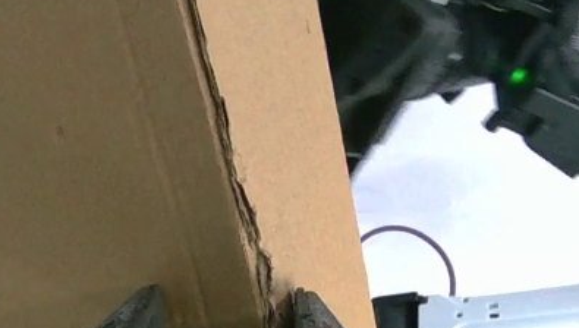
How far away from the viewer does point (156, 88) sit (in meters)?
0.136

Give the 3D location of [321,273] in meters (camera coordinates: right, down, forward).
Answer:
(0.009, 0.031, 0.178)

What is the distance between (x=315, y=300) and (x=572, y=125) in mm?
286

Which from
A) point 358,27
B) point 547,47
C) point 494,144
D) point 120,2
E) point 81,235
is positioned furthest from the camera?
point 494,144

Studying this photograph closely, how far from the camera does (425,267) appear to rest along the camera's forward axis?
0.900m

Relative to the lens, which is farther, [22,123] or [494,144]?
[494,144]

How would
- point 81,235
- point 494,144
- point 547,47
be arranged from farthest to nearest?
point 494,144 → point 547,47 → point 81,235

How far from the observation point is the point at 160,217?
145 mm

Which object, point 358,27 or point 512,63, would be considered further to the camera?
point 512,63

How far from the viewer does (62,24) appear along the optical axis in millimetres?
142

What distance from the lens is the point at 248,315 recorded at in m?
0.143

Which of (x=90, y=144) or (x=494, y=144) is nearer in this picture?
(x=90, y=144)

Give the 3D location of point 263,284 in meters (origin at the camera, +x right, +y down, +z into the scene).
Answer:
(-0.006, 0.028, 0.144)

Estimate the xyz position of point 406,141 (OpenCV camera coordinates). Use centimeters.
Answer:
(14.8, -2.7, 82.2)

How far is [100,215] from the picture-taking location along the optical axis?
15.2cm

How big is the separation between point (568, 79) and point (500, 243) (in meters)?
0.537

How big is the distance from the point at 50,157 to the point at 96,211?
0.058ft

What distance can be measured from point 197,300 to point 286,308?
22 mm

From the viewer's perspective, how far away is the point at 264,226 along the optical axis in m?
0.146

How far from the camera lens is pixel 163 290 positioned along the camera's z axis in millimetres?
150

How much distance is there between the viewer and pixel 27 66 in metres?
0.148

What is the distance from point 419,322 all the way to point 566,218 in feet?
1.154

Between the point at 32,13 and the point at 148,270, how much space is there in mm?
65
